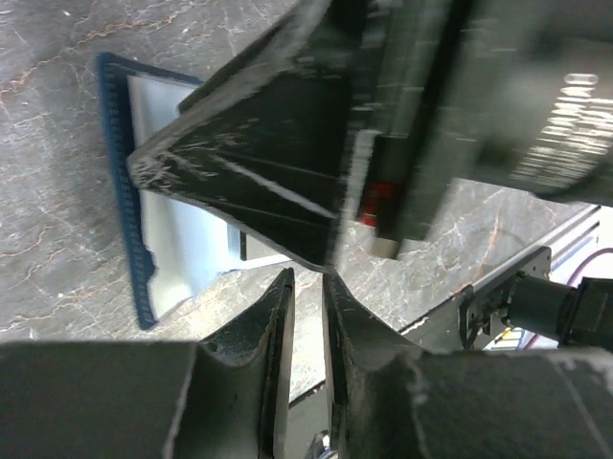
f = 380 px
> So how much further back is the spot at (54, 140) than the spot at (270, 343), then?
about 8.2 cm
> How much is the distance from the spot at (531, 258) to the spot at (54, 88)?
about 50.0 cm
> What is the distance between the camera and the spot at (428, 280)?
about 35.1 cm
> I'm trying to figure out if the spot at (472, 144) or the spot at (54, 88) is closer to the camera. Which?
the spot at (472, 144)
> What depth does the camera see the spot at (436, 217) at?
about 10.1 cm
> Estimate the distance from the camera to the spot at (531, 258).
about 46.5 cm
